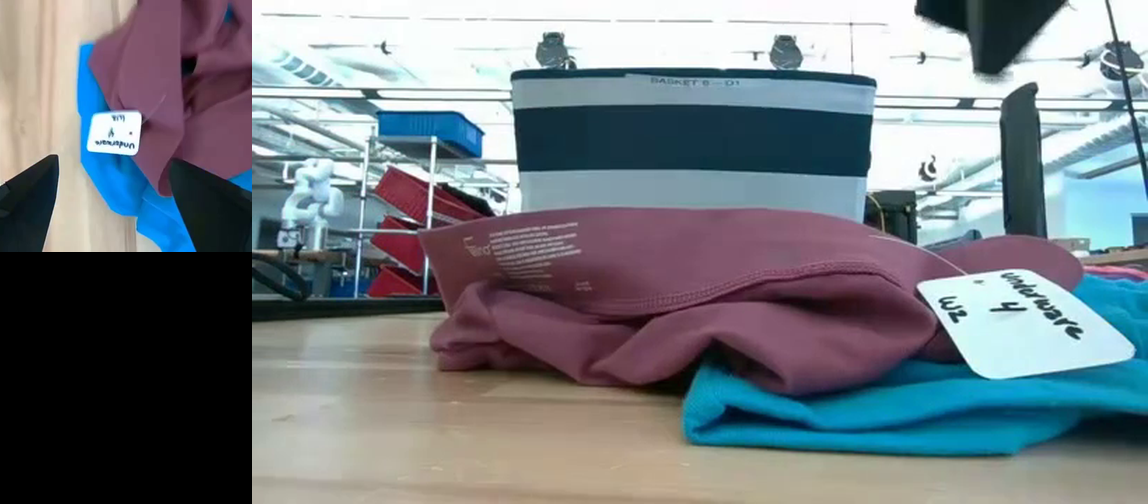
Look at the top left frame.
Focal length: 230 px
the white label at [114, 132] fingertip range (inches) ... 2.9
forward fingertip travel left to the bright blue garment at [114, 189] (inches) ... 2.9
